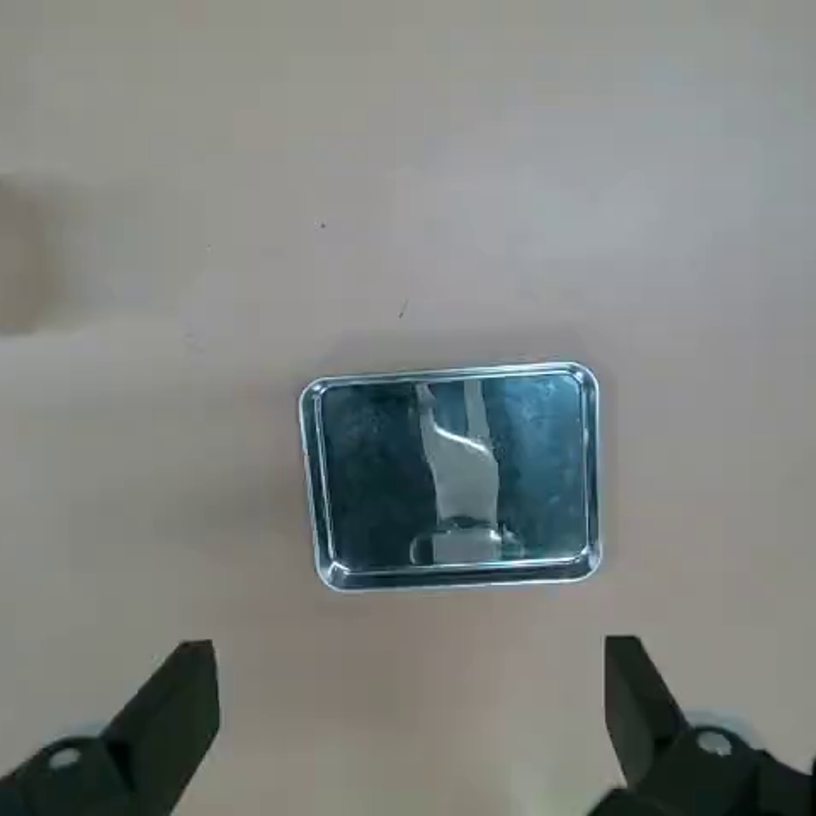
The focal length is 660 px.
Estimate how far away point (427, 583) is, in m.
0.63
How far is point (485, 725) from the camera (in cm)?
65.8
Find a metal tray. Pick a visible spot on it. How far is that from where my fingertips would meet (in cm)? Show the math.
Where the fingertips would meet: pixel (416, 641), depth ~ 15.6 cm
Metal tray: pixel (453, 476), depth ~ 60.6 cm
Ahead = object depth - fingertip depth = 60.6 - 15.6 = 45.0 cm
Right of the fingertips ~ 0.9 cm
Down from the fingertips ~ 0.6 cm
Straight-line distance = sqrt(ahead**2 + right**2 + down**2) = sqrt(45.0**2 + 0.9**2 + 0.6**2) = 45.0 cm
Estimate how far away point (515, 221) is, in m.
0.56
